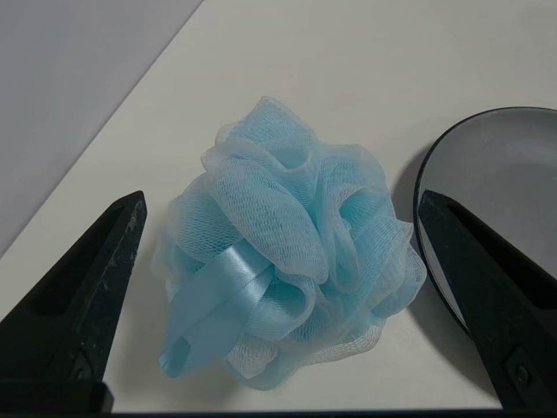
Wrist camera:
1. Compare the depth of the pouf located at [284, 244] and the point at [150, 184]; which is closer to the camera? Return JSON.
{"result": "pouf located at [284, 244]"}
2. Range to the point at [372, 189] in metres? Return JSON.
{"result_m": 0.171}
3. Guess how far the point at [402, 155] is from the lens. Report lengths in metres. Return JSON.
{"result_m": 0.312}
4. Depth estimate for the point at [483, 21], please. Report lengths in metres. Return JSON.
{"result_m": 0.389}
5. How much distance separates the camera from the point at [47, 356] in metres? Return JSON.
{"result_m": 0.062}
6. Along the viewing direction, how far away is the point at [369, 188] in metres? Return JSON.
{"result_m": 0.170}
